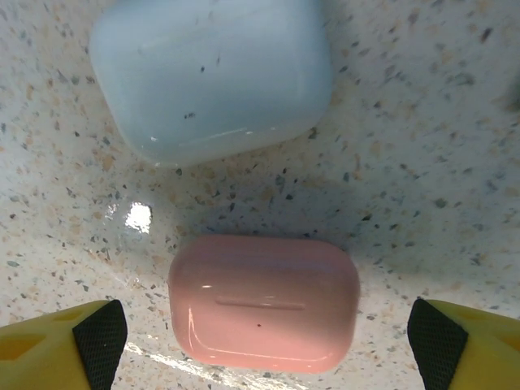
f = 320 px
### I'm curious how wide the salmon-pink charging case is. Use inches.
roughly 2.3 inches

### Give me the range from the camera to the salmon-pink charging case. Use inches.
roughly 3.7 inches

